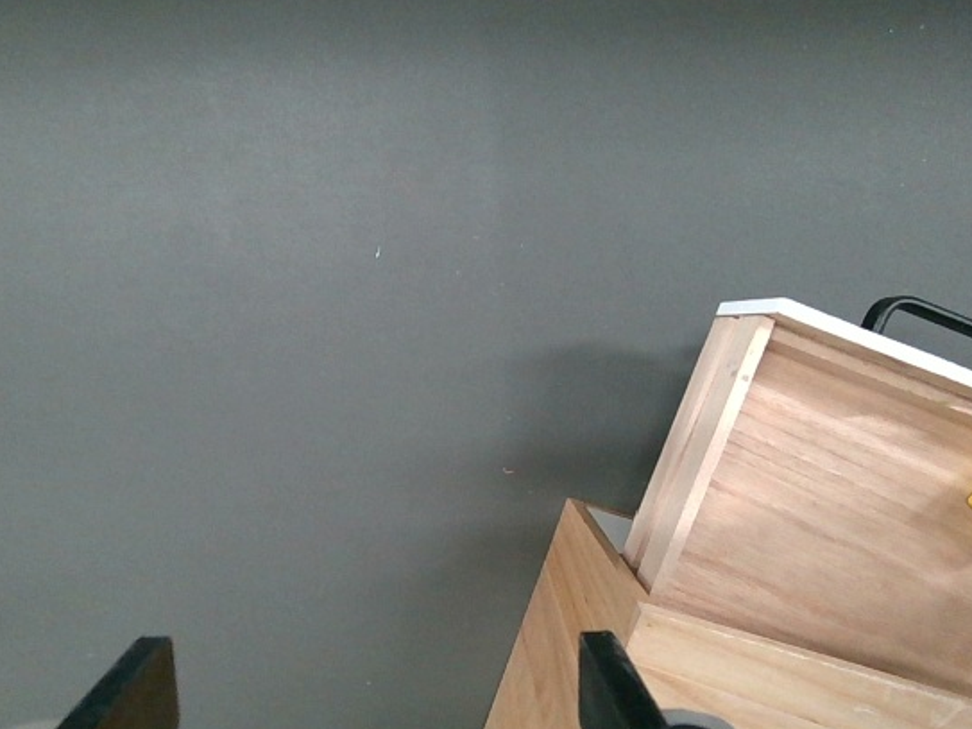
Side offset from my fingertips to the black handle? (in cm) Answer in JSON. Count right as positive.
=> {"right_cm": 28.2}
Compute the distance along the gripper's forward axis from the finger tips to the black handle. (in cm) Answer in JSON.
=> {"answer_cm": 25.1}
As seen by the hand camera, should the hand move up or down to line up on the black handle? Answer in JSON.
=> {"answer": "up"}
